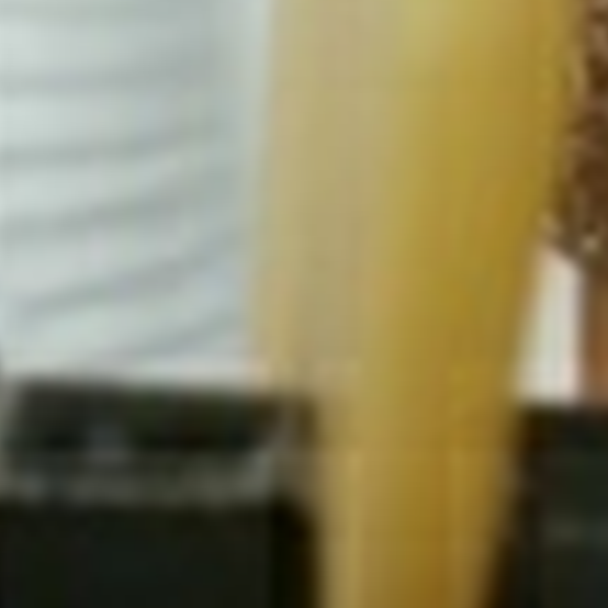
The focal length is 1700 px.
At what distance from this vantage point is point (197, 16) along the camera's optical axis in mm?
191

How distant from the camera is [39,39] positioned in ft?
0.639

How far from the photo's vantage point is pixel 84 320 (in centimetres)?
20.1

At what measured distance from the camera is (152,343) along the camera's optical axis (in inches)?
7.84

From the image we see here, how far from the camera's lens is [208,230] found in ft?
0.644

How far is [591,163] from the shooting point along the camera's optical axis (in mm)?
143

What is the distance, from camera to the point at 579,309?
0.494 feet

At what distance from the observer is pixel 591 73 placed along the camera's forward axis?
5.58 inches

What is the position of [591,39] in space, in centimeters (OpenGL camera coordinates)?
(2.4, 2.2, -14.1)

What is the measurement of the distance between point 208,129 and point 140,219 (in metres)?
0.013

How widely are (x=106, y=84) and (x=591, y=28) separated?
0.233 feet

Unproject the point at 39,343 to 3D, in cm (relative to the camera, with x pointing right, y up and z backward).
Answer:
(-3.2, -0.5, -20.4)

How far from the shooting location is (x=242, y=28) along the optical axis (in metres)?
0.191

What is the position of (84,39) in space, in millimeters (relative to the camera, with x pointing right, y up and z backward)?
(-25, 30, -193)
